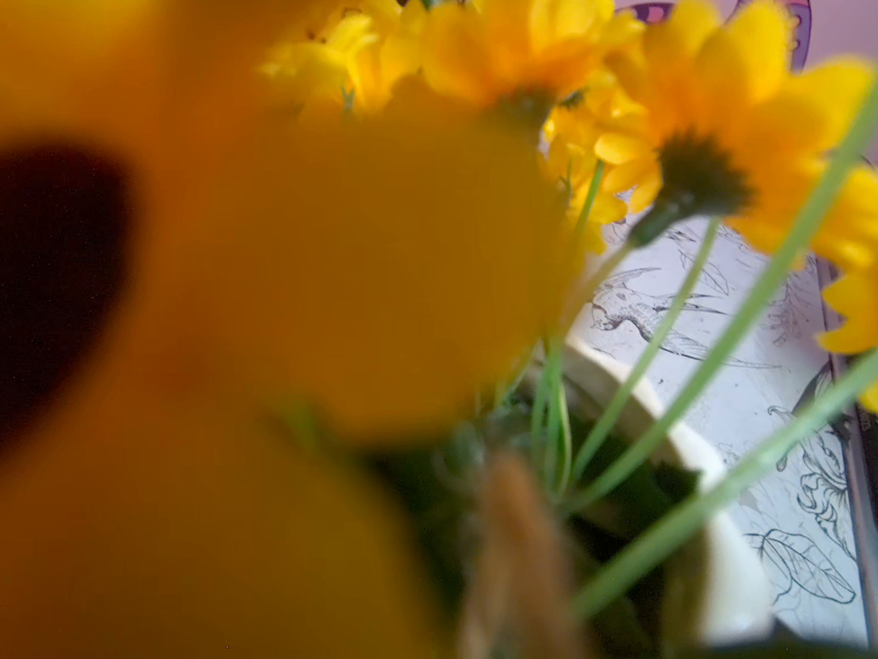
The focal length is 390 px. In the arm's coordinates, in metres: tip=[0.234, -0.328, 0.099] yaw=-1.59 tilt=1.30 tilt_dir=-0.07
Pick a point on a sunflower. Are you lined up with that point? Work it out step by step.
Sunflower: pixel (756, 158)
Going straight down, the gripper lands at: (398, 612)
Gap right in the picture ≈ 0.036 m
Gap up in the picture ≈ 0.023 m
Picture right, in the arm's axes = (cos(yaw), sin(yaw)) = (cos(-1.59), sin(-1.59)) = (-0.019, -1.000)
Picture up, in the arm's axes = (-sin(yaw), cos(yaw)) = (1.000, -0.019)
Move = gap right × picture right + gap up × picture up = 0.036 × (-0.019, -1.000) + 0.023 × (1.000, -0.019) = (0.022, -0.036) m
Goal = tip + move = (0.234, -0.328) + (0.022, -0.036) = (0.256, -0.364) m
Distance to move = √(0.022² + (-0.036)²) = 0.042 m
Lined up (within 0.02 m)? 0.042 ≥ 0.02, so no
